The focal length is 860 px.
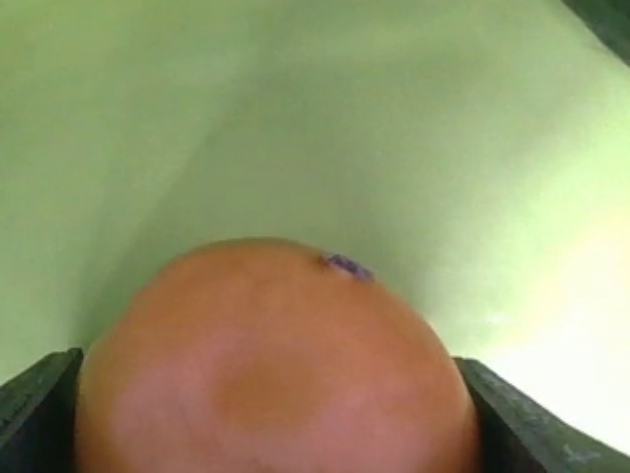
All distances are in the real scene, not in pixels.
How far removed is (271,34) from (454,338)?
0.07 m

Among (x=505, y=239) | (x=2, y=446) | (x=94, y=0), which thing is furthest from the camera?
(x=505, y=239)

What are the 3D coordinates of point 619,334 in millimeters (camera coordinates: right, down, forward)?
(60, 20, 172)

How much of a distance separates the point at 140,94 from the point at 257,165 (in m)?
0.02

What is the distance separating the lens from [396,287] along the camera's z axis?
0.16 meters

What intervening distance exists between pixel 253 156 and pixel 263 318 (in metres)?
0.04

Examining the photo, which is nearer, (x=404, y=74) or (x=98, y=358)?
(x=98, y=358)

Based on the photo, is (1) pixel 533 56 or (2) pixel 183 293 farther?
(1) pixel 533 56

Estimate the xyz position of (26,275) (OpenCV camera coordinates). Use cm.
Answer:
(-5.1, 0.7, 14.8)

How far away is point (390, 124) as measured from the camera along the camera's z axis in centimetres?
15.1

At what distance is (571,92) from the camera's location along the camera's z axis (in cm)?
15.5

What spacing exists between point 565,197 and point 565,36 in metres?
0.03

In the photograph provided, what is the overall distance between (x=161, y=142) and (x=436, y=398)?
6.5 cm

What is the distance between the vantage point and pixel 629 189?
0.534ft

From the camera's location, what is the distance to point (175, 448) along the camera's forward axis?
0.344 feet

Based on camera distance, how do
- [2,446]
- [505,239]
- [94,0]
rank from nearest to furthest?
[2,446]
[94,0]
[505,239]

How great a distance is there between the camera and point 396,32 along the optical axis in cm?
14.7

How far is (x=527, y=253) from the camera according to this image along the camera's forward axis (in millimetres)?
163

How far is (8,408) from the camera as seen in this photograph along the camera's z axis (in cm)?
11.1

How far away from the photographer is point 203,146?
0.15 metres

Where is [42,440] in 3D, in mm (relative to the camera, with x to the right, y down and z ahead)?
(-37, 28, 114)
